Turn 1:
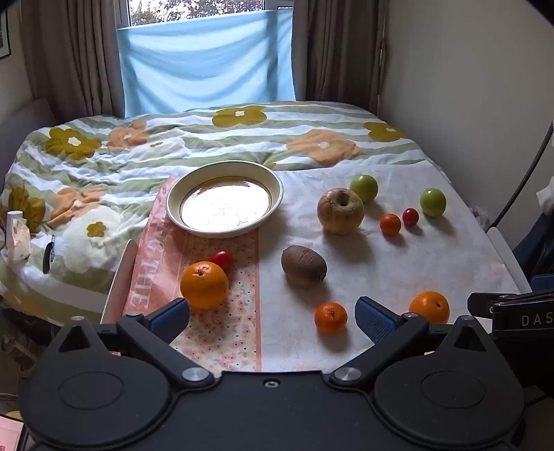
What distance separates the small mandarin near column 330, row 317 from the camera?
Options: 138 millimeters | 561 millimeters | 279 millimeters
279 millimeters
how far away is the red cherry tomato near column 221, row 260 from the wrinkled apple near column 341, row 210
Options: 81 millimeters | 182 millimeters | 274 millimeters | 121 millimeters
182 millimeters
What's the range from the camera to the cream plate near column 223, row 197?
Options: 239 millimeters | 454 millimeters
454 millimeters
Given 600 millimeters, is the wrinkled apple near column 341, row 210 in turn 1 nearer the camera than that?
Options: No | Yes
Yes
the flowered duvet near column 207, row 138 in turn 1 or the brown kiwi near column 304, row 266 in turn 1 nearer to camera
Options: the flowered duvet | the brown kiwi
the brown kiwi
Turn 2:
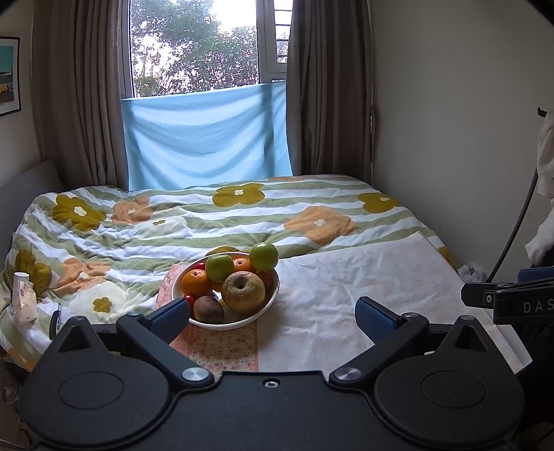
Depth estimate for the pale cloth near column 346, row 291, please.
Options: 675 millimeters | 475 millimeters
475 millimeters
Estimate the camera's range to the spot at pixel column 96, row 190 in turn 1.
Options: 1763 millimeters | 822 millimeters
822 millimeters
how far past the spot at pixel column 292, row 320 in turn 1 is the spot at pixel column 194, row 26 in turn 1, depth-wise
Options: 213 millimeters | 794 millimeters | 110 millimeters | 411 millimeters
794 millimeters
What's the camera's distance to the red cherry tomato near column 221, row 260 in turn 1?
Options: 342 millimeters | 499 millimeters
342 millimeters
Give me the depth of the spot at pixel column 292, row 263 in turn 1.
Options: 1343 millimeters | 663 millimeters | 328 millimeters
328 millimeters
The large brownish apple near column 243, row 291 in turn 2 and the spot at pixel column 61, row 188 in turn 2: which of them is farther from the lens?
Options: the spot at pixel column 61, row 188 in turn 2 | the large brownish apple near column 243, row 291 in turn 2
the spot at pixel column 61, row 188 in turn 2
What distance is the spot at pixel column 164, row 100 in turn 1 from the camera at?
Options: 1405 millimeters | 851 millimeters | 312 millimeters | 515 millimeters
1405 millimeters
